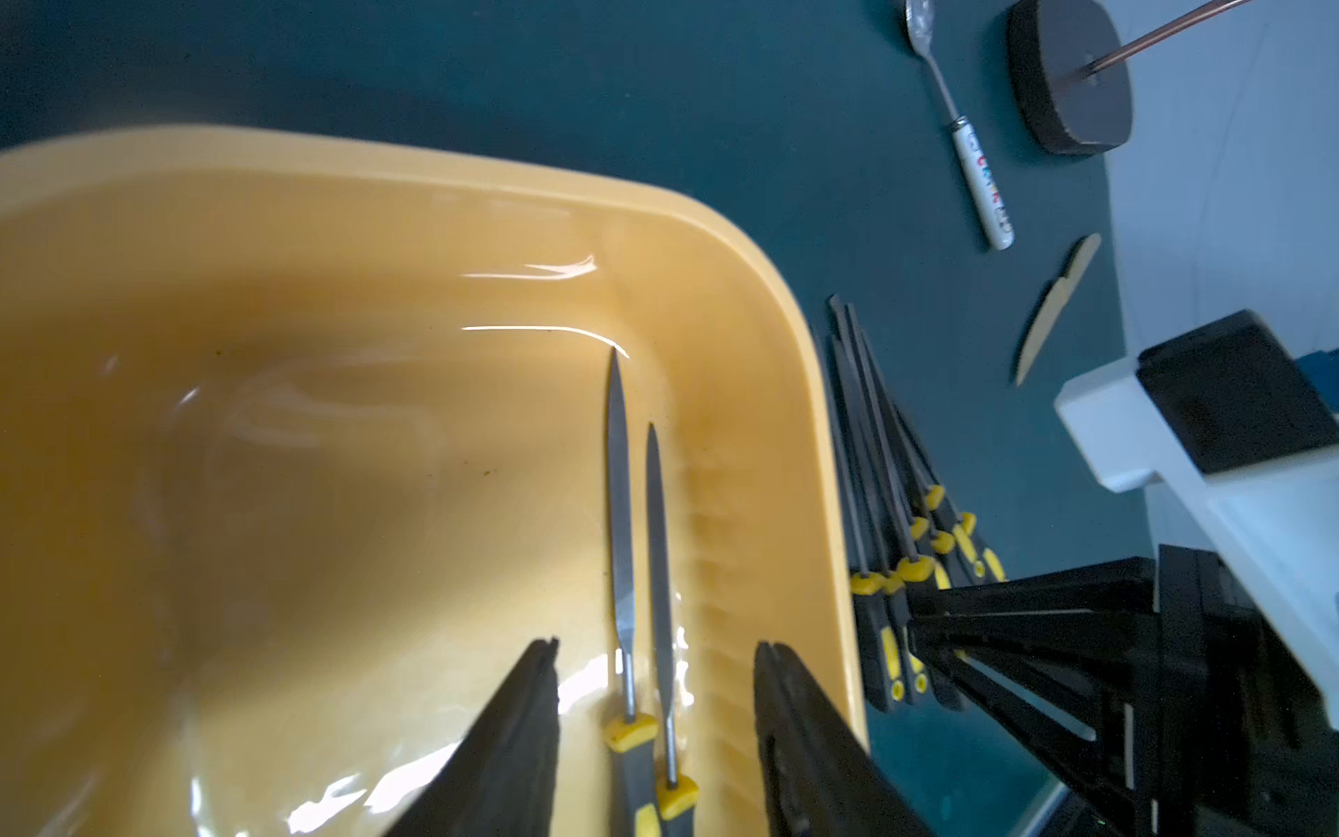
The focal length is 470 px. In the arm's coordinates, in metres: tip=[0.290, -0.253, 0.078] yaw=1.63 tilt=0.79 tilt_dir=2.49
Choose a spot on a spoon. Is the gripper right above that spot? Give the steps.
Spoon: pixel (971, 160)
Spot straight below the gripper: (559, 598)
Offset right in the image ≈ 0.265 m
Offset up in the image ≈ 0.217 m
Image right, in the arm's axes = (cos(yaw), sin(yaw)) = (cos(1.63), sin(1.63)) = (-0.059, 0.998)
Image up, in the arm's axes = (-sin(yaw), cos(yaw)) = (-0.998, -0.059)
Move = offset right * image right + offset up * image up = 0.265 * (-0.059, 0.998) + 0.217 * (-0.998, -0.059) = (-0.232, 0.252) m
New position = tip + move = (0.290, -0.253) + (-0.232, 0.252) = (0.058, -0.001) m
Distance to move = sqrt((-0.232)^2 + 0.252^2) = 0.343 m
Lined up (within 0.02 m)? 0.343 >= 0.02, so no
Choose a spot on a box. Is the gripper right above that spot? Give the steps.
Box: pixel (291, 326)
Spot straight below the gripper: (559, 598)
Offset right in the image ≈ -0.070 m
Offset up in the image ≈ 0.070 m
Image right, in the arm's axes = (cos(yaw), sin(yaw)) = (cos(1.63), sin(1.63)) = (-0.059, 0.998)
Image up, in the arm's axes = (-sin(yaw), cos(yaw)) = (-0.998, -0.059)
Move = offset right * image right + offset up * image up = -0.070 * (-0.059, 0.998) + 0.070 * (-0.998, -0.059) = (-0.066, -0.074) m
New position = tip + move = (0.290, -0.253) + (-0.066, -0.074) = (0.224, -0.327) m
Distance to move = sqrt((-0.066)^2 + (-0.074)^2) = 0.099 m
Lined up (within 0.02 m)? 0.099 >= 0.02, so no
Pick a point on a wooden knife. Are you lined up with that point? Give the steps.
Wooden knife: pixel (1053, 312)
Spot straight below the gripper: (559, 598)
Offset right in the image ≈ 0.387 m
Offset up in the image ≈ 0.142 m
Image right, in the arm's axes = (cos(yaw), sin(yaw)) = (cos(1.63), sin(1.63)) = (-0.059, 0.998)
Image up, in the arm's axes = (-sin(yaw), cos(yaw)) = (-0.998, -0.059)
Move = offset right * image right + offset up * image up = 0.387 * (-0.059, 0.998) + 0.142 * (-0.998, -0.059) = (-0.165, 0.378) m
New position = tip + move = (0.290, -0.253) + (-0.165, 0.378) = (0.125, 0.125) m
Distance to move = sqrt((-0.165)^2 + 0.378^2) = 0.412 m
Lined up (within 0.02 m)? 0.412 >= 0.02, so no
